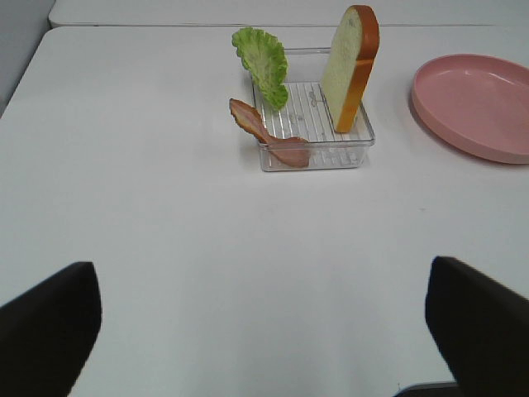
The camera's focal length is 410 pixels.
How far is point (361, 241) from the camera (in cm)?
42.7
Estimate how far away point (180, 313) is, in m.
0.369
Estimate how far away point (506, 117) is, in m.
0.560
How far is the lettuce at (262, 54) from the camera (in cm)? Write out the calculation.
Physical size ≈ 10.3 cm
Edges: (245, 27), (288, 94)
Apparent size = sqrt((288 - 245)^2 + (94 - 27)^2) = 80 px
Distance from the camera = focal length * physical size / apparent size = 410 * 10.3 / 80 = 52.8 cm
